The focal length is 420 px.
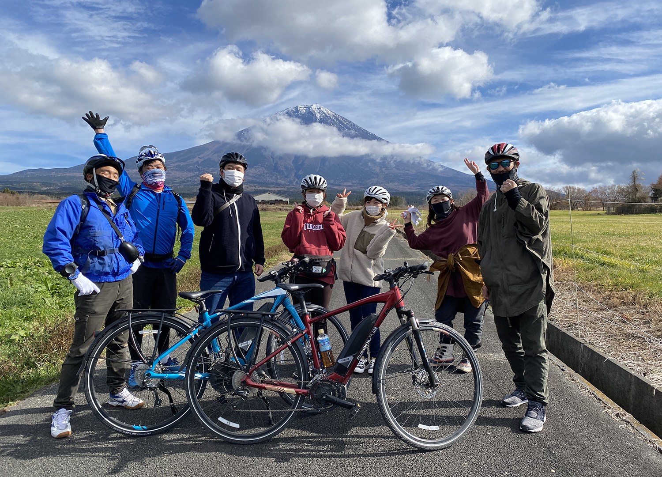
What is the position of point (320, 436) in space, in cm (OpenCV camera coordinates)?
(-8, 153, 323)

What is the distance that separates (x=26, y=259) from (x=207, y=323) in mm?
12433

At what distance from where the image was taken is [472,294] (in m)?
4.09

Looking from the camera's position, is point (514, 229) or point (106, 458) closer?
point (106, 458)

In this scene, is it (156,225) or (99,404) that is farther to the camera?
(156,225)

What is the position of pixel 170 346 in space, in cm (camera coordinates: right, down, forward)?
(-134, 91, 349)

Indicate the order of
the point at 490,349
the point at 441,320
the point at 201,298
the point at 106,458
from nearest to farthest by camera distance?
the point at 106,458 < the point at 201,298 < the point at 441,320 < the point at 490,349

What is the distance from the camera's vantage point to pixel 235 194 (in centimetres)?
439

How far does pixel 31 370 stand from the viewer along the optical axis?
4.27 meters

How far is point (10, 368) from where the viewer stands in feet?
13.9

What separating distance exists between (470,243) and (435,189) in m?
0.68

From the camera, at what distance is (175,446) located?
308 centimetres

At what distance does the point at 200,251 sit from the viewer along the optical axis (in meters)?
4.44

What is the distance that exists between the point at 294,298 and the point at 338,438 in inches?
48.9

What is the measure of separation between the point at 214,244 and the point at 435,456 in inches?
108

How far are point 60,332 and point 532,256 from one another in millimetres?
5172

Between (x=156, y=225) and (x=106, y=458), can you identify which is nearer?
(x=106, y=458)

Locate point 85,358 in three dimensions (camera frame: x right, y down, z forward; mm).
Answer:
(-1923, 940, 3266)

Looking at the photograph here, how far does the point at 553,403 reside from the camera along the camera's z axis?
367 centimetres

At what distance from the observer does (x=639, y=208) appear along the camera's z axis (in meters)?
10.7

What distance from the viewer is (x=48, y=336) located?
4.87 meters

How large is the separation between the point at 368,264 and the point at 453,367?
1443 mm

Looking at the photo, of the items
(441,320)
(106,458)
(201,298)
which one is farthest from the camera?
(441,320)
